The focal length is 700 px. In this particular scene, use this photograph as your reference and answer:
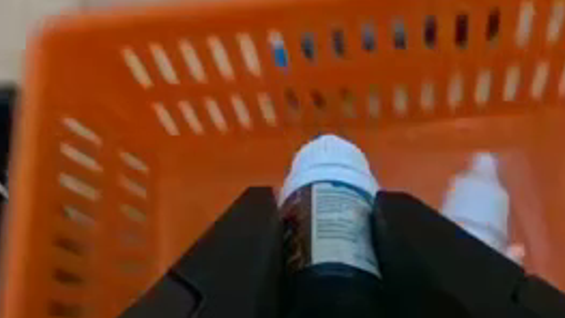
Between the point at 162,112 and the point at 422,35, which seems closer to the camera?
the point at 422,35

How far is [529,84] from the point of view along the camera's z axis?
0.573 feet

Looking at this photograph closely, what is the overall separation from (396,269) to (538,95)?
0.352 feet

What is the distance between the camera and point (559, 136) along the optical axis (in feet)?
0.601

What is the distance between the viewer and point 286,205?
10.8 cm

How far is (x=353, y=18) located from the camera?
150 mm

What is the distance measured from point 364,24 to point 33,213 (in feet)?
0.264

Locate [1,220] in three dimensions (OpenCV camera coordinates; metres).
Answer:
(-0.081, 0.017, 0.200)

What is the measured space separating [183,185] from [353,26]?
6.9 centimetres

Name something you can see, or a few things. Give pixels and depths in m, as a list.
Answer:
- white cap (327,162): 0.114 m

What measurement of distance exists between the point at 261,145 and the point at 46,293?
0.073 metres

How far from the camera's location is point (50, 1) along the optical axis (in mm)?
225

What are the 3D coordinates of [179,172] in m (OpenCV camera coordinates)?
(-0.029, 0.004, 0.194)

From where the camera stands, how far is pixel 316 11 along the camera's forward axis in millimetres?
148

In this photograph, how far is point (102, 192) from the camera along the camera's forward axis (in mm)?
167

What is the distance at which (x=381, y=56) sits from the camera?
163mm

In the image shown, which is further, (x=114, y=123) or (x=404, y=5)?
(x=114, y=123)
